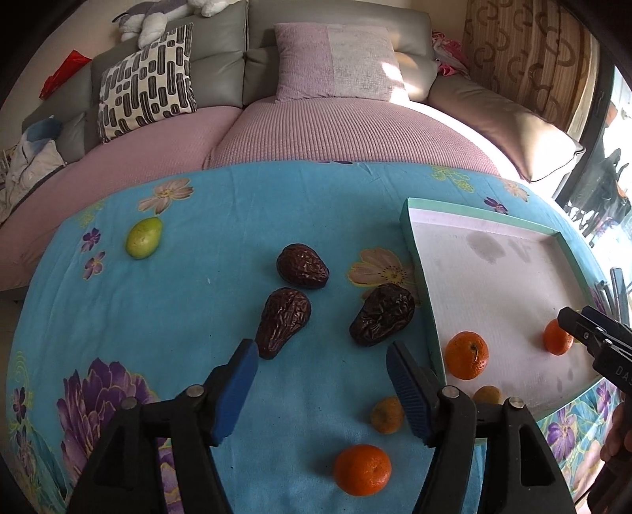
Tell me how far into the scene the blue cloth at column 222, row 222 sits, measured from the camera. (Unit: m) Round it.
0.25 m
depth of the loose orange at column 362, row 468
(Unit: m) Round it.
0.11 m
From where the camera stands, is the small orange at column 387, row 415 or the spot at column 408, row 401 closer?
the spot at column 408, row 401
